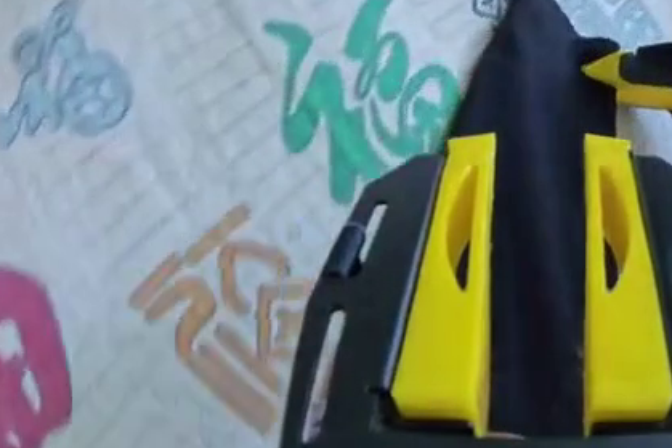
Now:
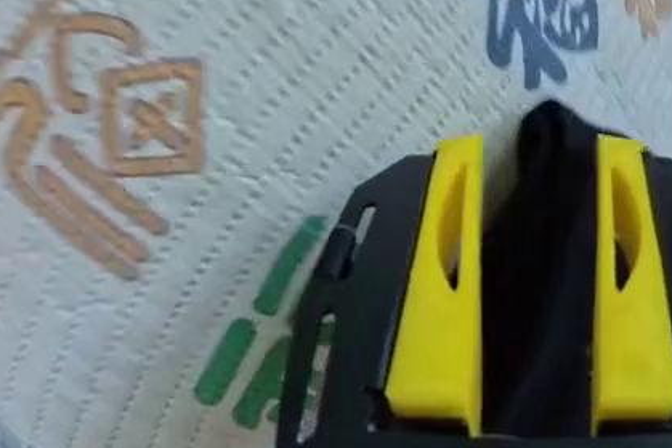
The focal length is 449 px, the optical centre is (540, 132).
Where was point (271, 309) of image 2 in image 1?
out of view
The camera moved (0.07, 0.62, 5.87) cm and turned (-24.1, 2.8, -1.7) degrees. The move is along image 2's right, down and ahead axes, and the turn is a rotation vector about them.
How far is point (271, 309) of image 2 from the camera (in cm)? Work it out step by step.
Match in image 1: out of view, so can't triangulate
Estimated depth ≈ 10.6 cm
